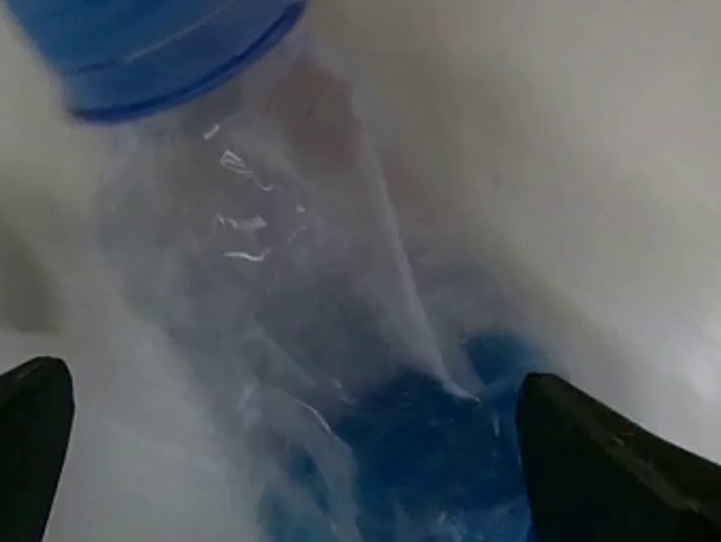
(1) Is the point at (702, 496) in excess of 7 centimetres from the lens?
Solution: yes
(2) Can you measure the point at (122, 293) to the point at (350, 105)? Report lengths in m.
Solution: 0.055 metres
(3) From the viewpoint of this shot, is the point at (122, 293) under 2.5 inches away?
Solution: no
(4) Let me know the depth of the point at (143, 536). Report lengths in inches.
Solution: 7.2 inches
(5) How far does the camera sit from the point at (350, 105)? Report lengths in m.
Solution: 0.150 metres
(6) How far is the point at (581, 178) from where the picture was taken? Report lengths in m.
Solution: 0.170 metres
